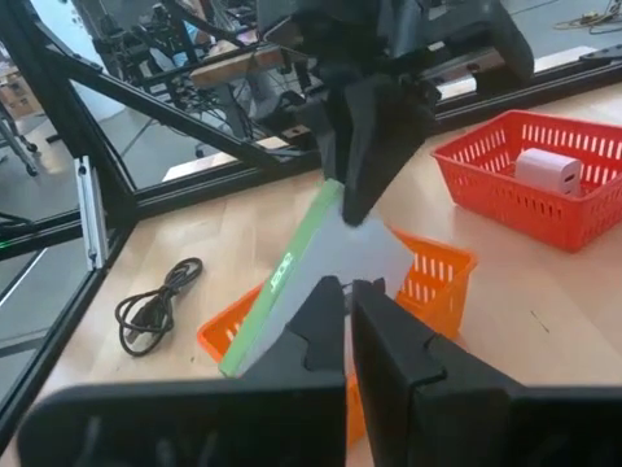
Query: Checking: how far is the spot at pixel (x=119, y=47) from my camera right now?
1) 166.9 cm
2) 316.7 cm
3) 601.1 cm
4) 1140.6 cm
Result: 1
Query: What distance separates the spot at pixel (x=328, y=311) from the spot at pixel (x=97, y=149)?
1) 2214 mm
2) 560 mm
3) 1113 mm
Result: 2
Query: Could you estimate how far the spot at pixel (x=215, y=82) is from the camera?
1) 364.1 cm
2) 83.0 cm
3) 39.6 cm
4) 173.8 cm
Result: 4
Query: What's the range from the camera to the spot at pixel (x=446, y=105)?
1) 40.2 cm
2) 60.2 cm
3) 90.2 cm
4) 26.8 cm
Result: 2
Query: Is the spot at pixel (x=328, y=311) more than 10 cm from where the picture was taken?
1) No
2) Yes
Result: 1
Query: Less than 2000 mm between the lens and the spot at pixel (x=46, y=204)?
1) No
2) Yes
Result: 1
